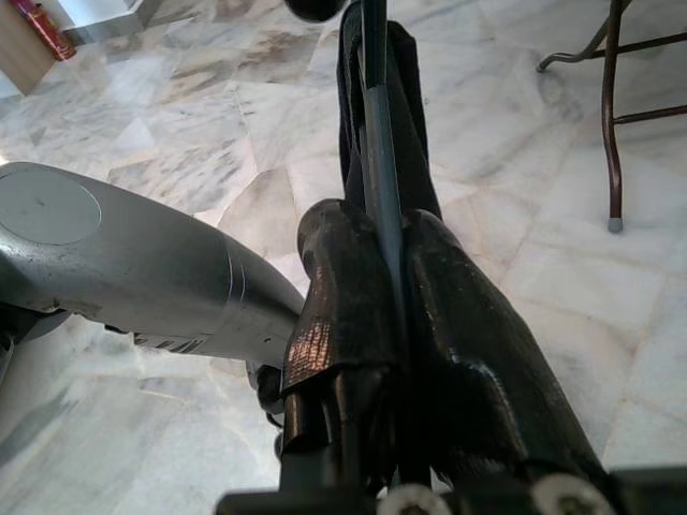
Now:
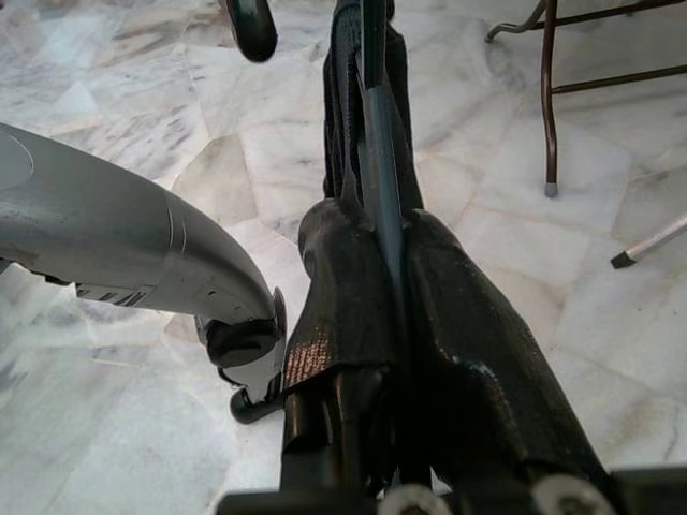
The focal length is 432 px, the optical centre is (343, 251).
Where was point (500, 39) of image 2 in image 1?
[553, 69]
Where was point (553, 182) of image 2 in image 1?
[617, 217]
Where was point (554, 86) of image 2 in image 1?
[616, 116]
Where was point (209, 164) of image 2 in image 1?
[257, 196]
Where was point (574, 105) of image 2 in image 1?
[639, 135]
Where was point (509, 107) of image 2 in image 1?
[566, 138]
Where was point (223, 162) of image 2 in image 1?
[271, 195]
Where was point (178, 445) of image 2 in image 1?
[220, 485]
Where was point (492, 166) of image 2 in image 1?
[549, 200]
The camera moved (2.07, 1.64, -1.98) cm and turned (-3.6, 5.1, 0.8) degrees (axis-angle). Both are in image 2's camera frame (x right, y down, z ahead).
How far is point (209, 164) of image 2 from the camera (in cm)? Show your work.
In image 1: (257, 196)
Lens distortion: small
With the camera's turn undone = (257, 196) rotated by (3.6, -5.1, -0.8) degrees = (214, 168)
Parallax in x = 214 - 209 = 5 px, too small to triangulate
Estimated depth ≈ 108.6 cm
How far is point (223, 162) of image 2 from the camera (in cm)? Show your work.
In image 1: (271, 195)
Lens distortion: small
With the camera's turn undone = (271, 195) rotated by (3.6, -5.1, -0.8) degrees = (229, 167)
Parallax in x = 229 - 223 = 6 px, too small to triangulate
Estimated depth ≈ 107.9 cm
